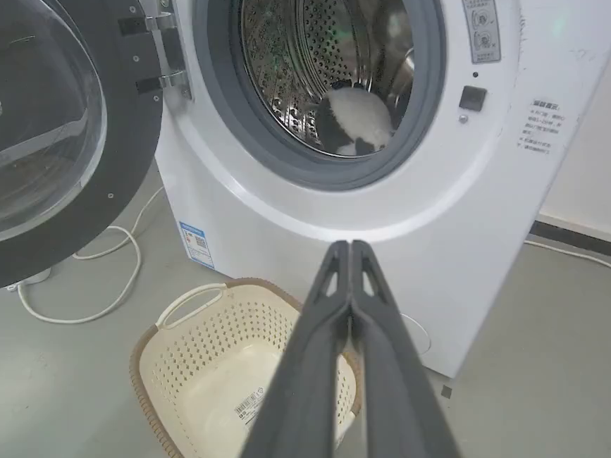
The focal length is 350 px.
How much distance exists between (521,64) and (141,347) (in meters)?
0.563

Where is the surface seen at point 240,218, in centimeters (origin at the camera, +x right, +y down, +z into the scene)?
(-11.2, -1.8, 61.8)

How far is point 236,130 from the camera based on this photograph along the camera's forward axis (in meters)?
0.534

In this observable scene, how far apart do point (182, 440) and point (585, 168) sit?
95.3cm

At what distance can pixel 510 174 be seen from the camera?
328mm

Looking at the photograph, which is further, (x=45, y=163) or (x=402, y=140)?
(x=45, y=163)

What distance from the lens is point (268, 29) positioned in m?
0.560

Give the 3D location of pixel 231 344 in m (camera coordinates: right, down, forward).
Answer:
(-0.133, 0.208, 0.639)

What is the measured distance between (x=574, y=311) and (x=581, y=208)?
0.271m

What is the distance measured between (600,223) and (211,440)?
966mm

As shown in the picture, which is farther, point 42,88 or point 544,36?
point 42,88

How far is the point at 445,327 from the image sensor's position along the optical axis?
499mm

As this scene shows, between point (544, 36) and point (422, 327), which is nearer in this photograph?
point (544, 36)

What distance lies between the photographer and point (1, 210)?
1.363ft

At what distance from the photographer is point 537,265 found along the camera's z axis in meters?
0.797

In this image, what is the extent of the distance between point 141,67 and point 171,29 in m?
0.067

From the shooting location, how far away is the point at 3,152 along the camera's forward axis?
40.5 centimetres

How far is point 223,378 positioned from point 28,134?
0.451m

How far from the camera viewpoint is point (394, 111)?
681 millimetres

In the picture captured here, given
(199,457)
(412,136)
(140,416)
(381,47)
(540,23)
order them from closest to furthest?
(540,23)
(412,136)
(199,457)
(140,416)
(381,47)

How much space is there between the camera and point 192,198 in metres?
0.663

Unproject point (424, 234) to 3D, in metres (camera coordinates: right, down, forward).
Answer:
(0.150, 0.007, 0.425)

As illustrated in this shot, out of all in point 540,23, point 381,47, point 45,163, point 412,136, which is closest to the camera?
point 540,23
